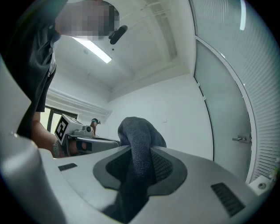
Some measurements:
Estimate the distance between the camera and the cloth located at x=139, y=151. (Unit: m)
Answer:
0.088 m
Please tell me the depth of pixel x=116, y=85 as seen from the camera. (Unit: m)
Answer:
2.903 m
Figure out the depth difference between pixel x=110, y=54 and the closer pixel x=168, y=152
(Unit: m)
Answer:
1.558 m
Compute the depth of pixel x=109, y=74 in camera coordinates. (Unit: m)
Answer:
2.323 m
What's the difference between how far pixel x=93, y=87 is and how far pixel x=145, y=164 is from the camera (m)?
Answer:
2.197 m
